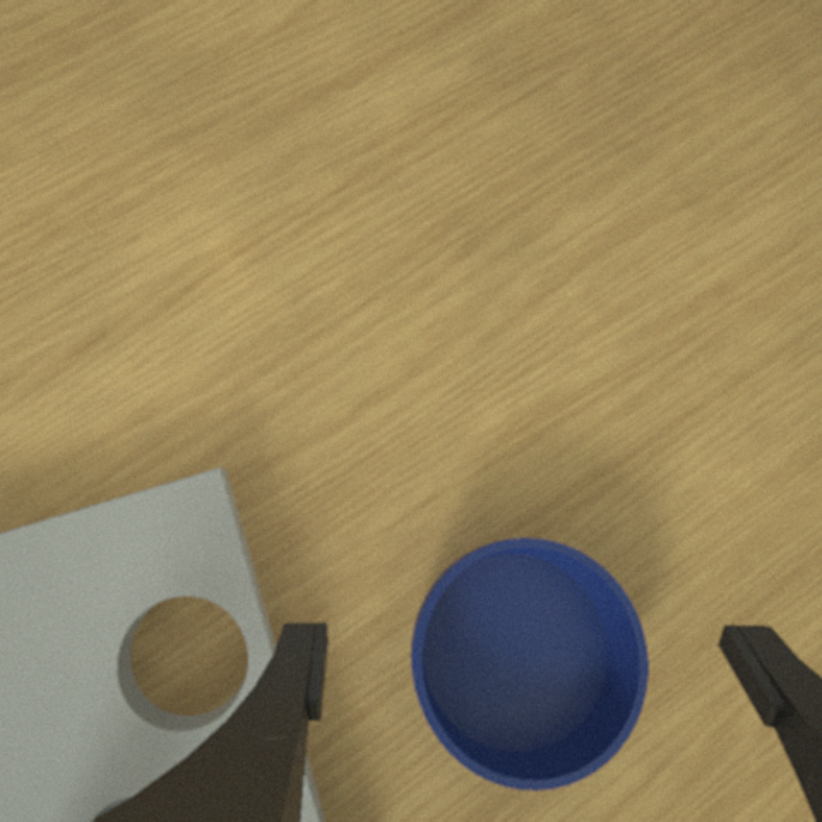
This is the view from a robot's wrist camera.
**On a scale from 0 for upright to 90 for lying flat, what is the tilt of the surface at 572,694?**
90°.

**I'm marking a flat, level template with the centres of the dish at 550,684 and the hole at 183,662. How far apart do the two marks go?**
0.094 meters.

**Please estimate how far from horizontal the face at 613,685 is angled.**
75°.

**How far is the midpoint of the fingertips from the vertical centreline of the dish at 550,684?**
0.034 meters.

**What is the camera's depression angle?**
77°.

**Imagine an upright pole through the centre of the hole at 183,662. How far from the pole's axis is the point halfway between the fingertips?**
0.070 meters.

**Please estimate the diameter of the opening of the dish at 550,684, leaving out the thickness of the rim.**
0.060 meters.

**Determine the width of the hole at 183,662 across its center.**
0.035 meters.

